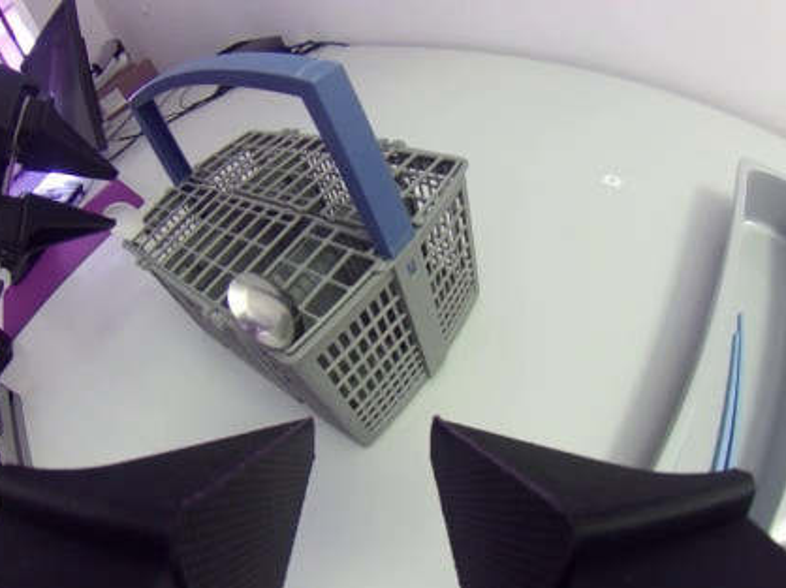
1. How far from the camera would you say the thin blue stick at <732, 384> is? (in millimeters) Answer in JSON.
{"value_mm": 208}
2. Could you tell me the width of the spoon bowl at <256, 309>? (in millimeters) Answer in JSON.
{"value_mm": 21}
3. Guess how far the basket at <311, 263> is from the lens. (in millimeters) Answer in JSON.
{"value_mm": 206}
4. Depth reading at the spoon bowl at <256, 309>? (in millimeters) Answer in JSON.
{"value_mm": 169}
5. What is the length of the spoon bowl at <256, 309> at its widest or tallest, whichever is longer? (in millimeters) Answer in JSON.
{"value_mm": 37}
